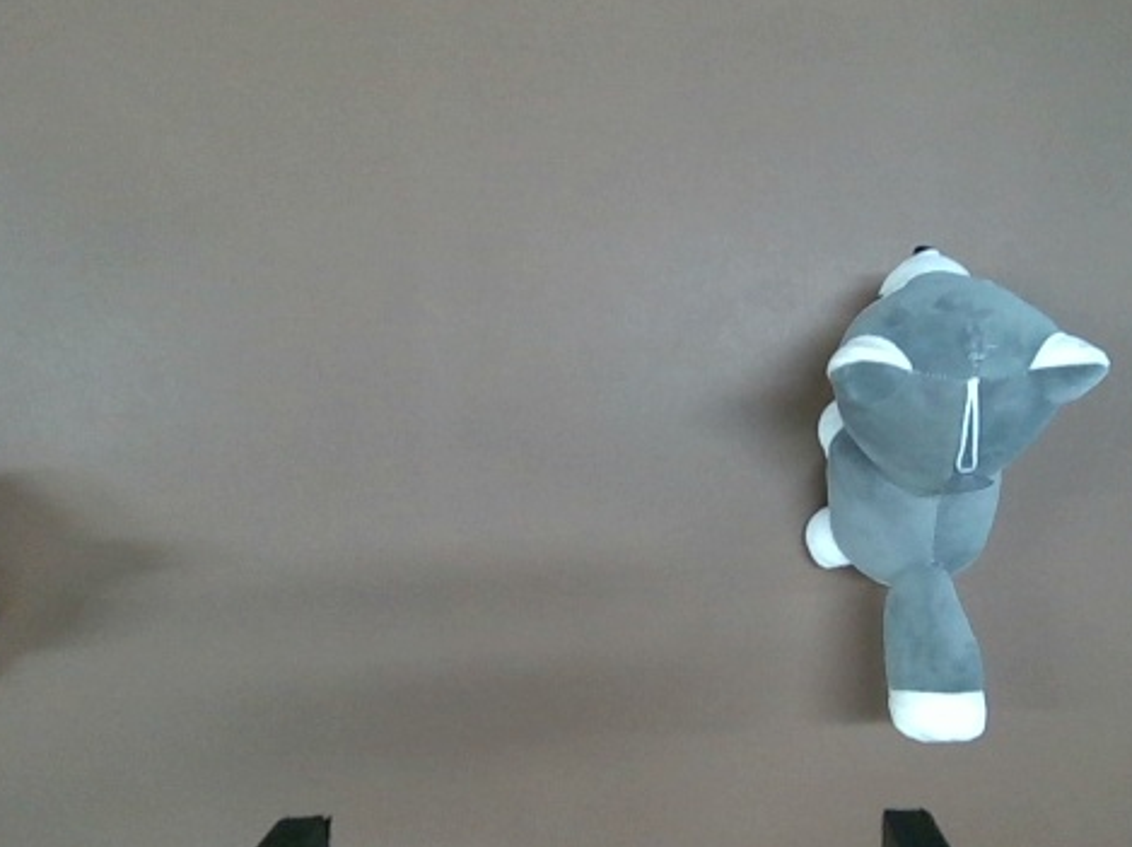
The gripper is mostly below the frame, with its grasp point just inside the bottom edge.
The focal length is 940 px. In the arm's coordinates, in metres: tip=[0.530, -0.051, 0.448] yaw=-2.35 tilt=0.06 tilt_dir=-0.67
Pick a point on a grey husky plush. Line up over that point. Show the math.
Grey husky plush: at (949, 372)
Going straight down, the gripper lands at: (651, 538)
Gap right in the picture ~ 0.151 m
Gap up in the picture ~ 0.096 m
Picture right, in the arm's axes = (cos(yaw), sin(yaw)) = (cos(-2.35), sin(-2.35)) = (-0.703, -0.711)
Picture up, in the arm's axes = (-sin(yaw), cos(yaw)) = (0.711, -0.703)
Move = gap right * picture right + gap up * picture up = 0.151 * (-0.703, -0.711) + 0.096 * (0.711, -0.703) = (-0.038, -0.175) m
Goal = tip + move = (0.530, -0.051) + (-0.038, -0.175) = (0.492, -0.226) m
Length of the move = sqrt((-0.038)**2 + (-0.175)**2) = 0.179 m
Lined up before the move (within 0.02 m)? 0.179 >= 0.02, so no
